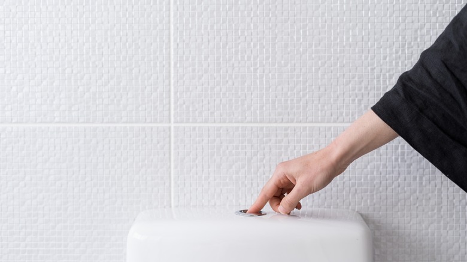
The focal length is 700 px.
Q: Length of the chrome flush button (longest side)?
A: Around 0.047 m.
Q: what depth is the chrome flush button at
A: Around 1.089 m.
